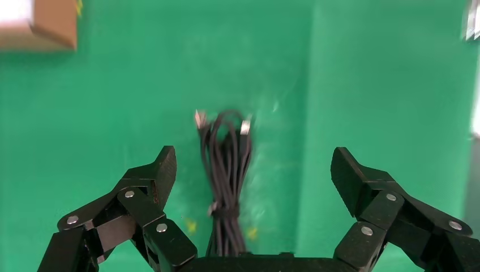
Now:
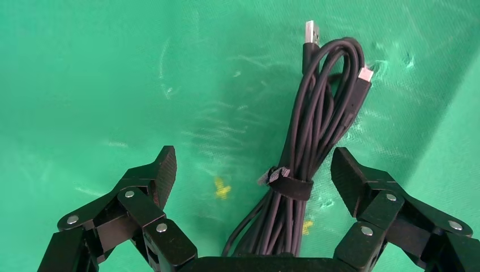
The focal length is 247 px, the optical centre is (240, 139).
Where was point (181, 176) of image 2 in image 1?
hidden
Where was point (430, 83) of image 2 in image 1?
[293, 119]
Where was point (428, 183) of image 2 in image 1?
[320, 181]
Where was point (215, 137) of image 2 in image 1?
[177, 194]
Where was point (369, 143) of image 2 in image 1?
[272, 168]
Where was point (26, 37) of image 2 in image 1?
[47, 168]
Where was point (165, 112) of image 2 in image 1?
hidden
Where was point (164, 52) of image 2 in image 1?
[130, 152]
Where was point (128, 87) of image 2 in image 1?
[115, 180]
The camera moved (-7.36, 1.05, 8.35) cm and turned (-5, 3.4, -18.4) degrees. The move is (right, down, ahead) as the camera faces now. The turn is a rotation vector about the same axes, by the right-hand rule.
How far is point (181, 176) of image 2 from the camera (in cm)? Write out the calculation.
In image 1: hidden, so can't triangulate
Depth by eye ≈ 17.4 cm
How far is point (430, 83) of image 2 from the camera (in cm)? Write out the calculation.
In image 1: (293, 119)
Lens distortion: small
Without the rotation = (293, 119) rotated by (5, -3.4, 18.4) degrees = (285, 113)
Parallax in x = 285 - 430 = -145 px
Pixels from centre = 285 - 240 = 45 px
Depth = (focal length * move right - pixels from centre * move ahead) / parallax = (247 * (-7.36) - 45 * 8.35) / (-145) = (-1817.92 - 375.75) / (-145) = -2193.67 / (-145) = 15.1 cm
